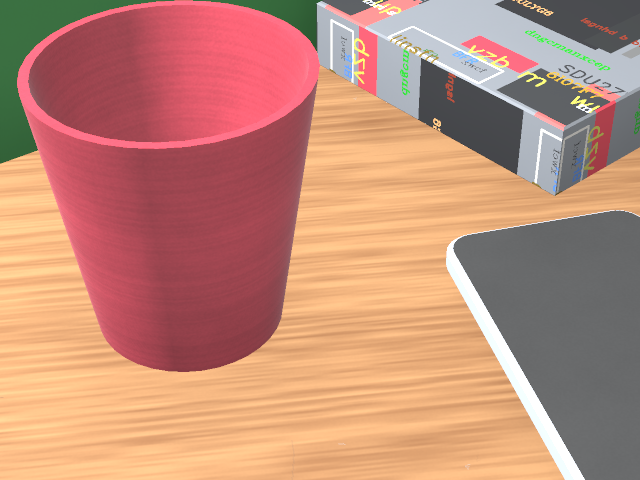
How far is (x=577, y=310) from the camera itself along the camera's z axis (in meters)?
0.387

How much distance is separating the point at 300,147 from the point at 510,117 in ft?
0.423

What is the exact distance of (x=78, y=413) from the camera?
1.195 ft

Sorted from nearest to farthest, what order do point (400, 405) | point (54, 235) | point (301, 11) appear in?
1. point (400, 405)
2. point (54, 235)
3. point (301, 11)

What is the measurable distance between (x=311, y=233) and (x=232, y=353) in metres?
0.071

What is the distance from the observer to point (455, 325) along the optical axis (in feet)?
1.294

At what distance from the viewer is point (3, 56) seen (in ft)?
1.472

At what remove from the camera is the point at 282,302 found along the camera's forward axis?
391mm

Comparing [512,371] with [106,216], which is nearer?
[106,216]

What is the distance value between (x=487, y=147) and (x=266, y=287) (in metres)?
0.134

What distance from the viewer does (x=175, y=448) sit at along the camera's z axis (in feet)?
1.158

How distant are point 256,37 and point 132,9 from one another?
0.126ft

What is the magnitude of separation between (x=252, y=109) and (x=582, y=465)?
0.479 ft

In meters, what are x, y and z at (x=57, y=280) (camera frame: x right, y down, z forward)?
(-0.087, 0.013, 0.414)

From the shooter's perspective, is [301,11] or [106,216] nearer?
[106,216]

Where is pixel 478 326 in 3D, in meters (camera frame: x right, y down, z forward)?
(0.050, 0.027, 0.394)

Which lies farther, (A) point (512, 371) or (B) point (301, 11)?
(B) point (301, 11)

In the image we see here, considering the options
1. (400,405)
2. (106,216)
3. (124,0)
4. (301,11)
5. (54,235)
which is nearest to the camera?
(106,216)

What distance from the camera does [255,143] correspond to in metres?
0.325

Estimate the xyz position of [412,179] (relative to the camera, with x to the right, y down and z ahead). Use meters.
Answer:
(0.034, -0.022, 0.460)

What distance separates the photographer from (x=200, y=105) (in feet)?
1.296

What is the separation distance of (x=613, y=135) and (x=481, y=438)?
0.152 meters

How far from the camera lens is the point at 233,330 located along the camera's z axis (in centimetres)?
37.1
